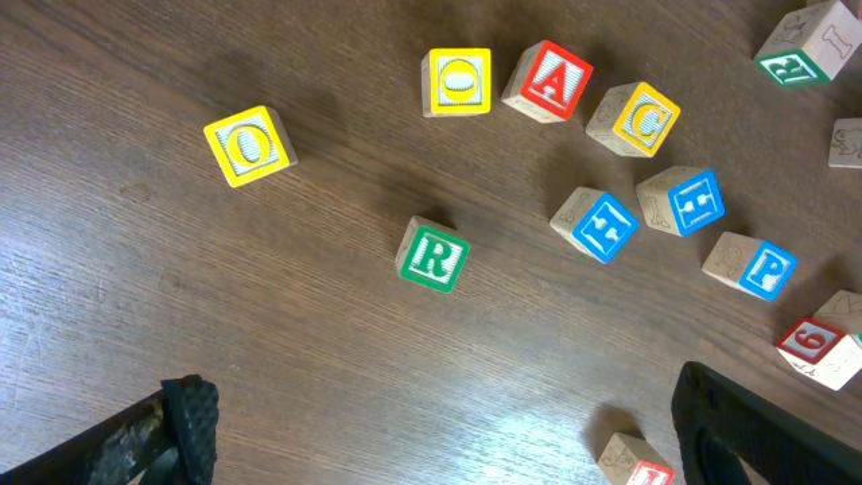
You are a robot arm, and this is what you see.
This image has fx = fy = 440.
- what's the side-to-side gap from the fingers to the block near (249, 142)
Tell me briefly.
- Approximately 3.3 in left.
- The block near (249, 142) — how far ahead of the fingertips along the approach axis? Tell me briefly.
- About 5.2 in.
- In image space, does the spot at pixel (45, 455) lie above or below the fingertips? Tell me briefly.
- In the shot, the spot at pixel (45, 455) is below the fingertips.
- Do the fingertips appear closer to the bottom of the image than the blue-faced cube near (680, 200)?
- Yes.
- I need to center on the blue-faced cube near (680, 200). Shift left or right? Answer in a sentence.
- I'm going with right.
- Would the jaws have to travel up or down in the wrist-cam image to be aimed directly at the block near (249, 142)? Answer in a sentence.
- Move up in the image.
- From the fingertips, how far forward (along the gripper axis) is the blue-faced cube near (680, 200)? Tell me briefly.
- Close to 6.3 in.
